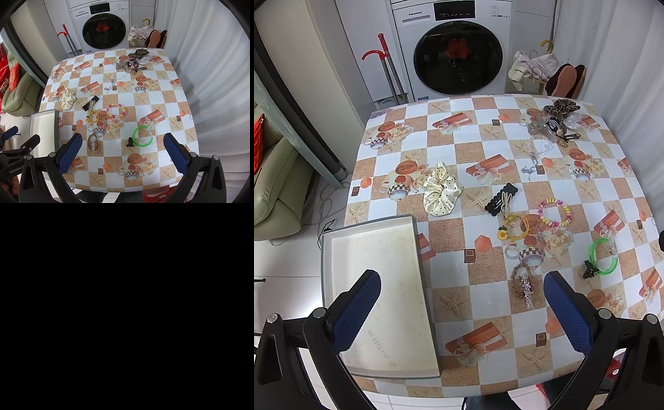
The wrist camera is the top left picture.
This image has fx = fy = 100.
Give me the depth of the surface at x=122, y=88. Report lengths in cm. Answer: ~42.4 centimetres
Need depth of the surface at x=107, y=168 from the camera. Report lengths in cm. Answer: ~29.6 centimetres
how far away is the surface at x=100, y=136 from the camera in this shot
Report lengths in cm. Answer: ~34.5 centimetres
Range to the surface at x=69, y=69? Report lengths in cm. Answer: ~49.3 centimetres
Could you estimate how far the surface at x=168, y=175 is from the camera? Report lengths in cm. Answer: ~26.1 centimetres
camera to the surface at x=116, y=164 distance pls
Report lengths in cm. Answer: ~30.2 centimetres
